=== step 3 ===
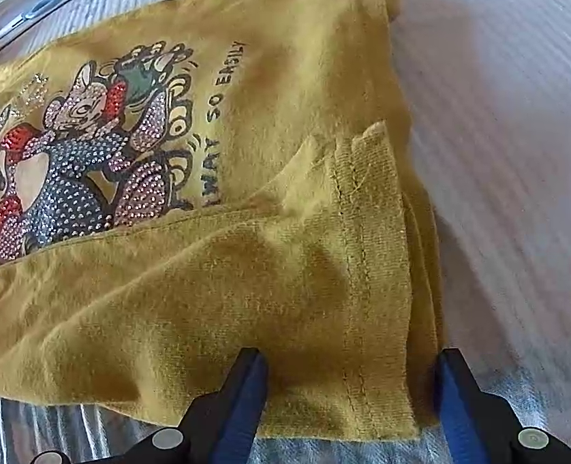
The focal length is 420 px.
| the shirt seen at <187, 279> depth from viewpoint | 12.8 cm |
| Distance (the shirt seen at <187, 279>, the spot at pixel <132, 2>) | 28.9 cm |
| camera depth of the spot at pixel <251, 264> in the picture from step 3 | 12.3 cm |
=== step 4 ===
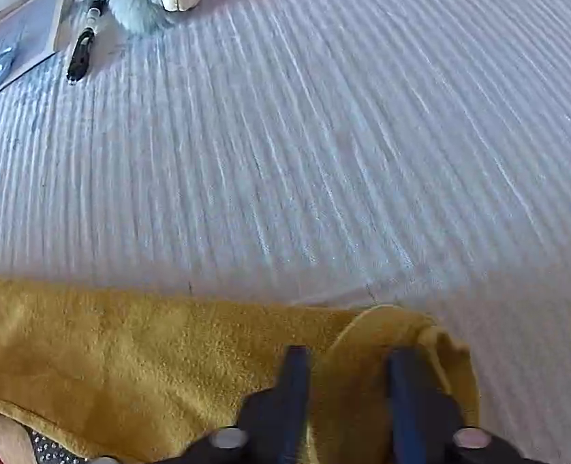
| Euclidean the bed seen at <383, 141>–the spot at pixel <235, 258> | 8.7 cm |
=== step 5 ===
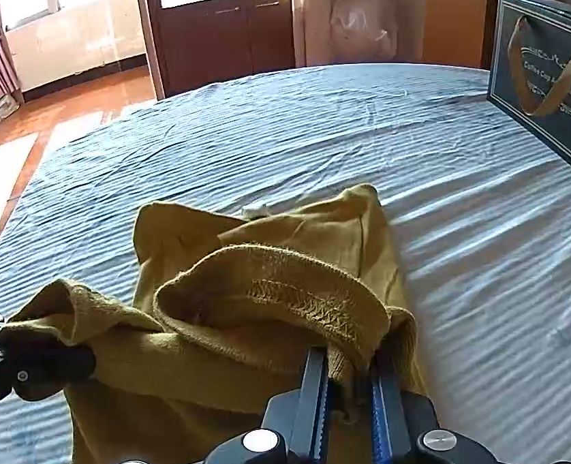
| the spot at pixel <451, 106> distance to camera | 57.3 cm |
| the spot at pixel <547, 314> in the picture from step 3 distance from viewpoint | 11.8 cm |
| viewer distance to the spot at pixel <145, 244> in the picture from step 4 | 18.9 cm |
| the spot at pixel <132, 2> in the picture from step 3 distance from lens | 30.0 cm |
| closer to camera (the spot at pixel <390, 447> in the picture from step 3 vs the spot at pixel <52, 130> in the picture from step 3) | the spot at pixel <390, 447> in the picture from step 3 |
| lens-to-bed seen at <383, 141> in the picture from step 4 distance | 19.0 cm |
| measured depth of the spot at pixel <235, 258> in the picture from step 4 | 17.7 cm |
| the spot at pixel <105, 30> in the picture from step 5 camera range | 345.6 cm |
